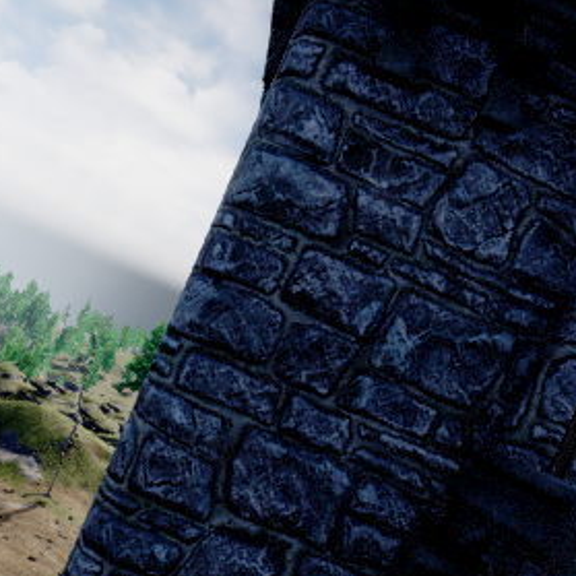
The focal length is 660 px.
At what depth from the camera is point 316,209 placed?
5891mm

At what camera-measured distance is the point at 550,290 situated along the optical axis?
19.7ft

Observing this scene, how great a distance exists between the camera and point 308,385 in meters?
5.79

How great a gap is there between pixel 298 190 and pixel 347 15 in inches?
61.2

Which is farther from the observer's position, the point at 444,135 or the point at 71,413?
the point at 71,413

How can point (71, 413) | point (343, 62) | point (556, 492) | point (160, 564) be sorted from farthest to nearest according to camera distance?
point (71, 413) > point (343, 62) > point (160, 564) > point (556, 492)

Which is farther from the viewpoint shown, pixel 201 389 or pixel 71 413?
pixel 71 413

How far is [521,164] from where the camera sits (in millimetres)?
6060

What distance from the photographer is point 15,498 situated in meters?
29.3

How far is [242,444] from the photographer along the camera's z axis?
571cm

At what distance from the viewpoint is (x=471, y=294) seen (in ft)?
19.5

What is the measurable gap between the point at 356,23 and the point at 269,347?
289 centimetres

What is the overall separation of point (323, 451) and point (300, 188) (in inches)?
90.9

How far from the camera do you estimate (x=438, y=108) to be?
19.8ft

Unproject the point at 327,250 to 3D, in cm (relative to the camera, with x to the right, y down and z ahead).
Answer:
(33, -30, 588)

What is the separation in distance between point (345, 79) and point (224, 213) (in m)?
1.55

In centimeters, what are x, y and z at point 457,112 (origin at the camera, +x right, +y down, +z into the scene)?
(146, -149, 604)

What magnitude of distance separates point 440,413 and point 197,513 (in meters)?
2.34

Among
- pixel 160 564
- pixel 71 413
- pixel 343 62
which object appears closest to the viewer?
pixel 160 564

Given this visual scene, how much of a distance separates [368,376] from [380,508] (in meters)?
1.19

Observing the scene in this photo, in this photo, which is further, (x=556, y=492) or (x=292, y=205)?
(x=292, y=205)

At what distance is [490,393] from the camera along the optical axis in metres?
5.91

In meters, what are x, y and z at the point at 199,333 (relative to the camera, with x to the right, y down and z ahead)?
(-0.79, 0.42, 5.78)
